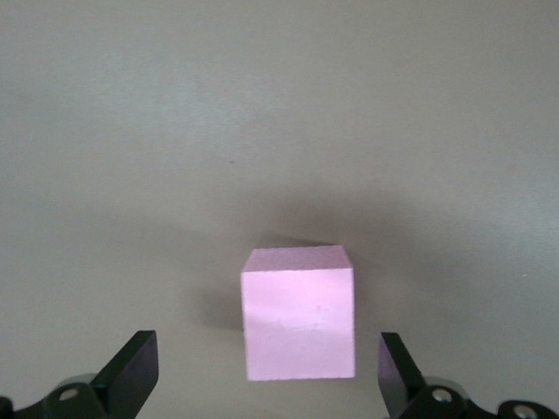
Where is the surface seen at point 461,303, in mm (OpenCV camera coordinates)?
(127, 65, 256)

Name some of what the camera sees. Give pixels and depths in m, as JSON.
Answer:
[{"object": "loose pink block", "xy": [298, 313], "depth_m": 0.204}]

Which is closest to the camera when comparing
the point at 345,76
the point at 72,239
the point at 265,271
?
the point at 265,271

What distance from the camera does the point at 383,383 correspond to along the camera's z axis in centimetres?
14.1

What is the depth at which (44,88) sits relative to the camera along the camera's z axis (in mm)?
259

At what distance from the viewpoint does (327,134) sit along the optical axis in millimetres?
251

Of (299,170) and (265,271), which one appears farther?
(299,170)

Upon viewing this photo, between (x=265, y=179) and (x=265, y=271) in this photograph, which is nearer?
(x=265, y=271)

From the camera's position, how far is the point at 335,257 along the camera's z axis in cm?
22.6

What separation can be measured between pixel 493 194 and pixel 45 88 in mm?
312

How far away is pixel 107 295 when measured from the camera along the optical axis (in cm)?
27.1

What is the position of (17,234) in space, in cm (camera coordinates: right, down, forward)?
(-18.5, 1.8, 27.0)

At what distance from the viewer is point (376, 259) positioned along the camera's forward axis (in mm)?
258

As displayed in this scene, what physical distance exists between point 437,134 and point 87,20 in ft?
0.80

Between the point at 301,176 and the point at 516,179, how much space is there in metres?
0.14

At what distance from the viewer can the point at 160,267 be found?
0.876ft

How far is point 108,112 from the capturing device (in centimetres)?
25.8

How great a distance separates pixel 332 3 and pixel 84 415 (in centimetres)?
25.2
